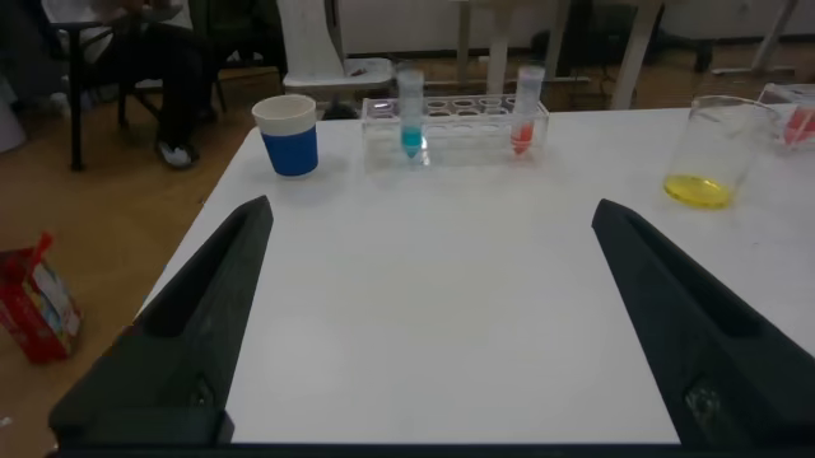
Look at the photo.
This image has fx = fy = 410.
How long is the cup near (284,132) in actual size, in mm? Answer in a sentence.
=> I make the cup near (284,132) about 103 mm.
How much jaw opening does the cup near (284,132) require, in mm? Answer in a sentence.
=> It measures about 62 mm.
